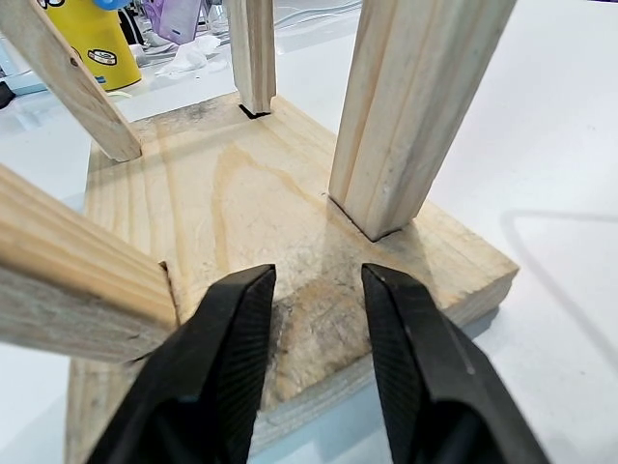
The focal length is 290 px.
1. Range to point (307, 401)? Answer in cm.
I'd estimate 8.8 cm.
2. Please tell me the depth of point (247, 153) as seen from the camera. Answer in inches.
It's about 7.1 in away.
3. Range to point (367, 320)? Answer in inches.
Depth: 3.6 in.
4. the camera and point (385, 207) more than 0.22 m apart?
no
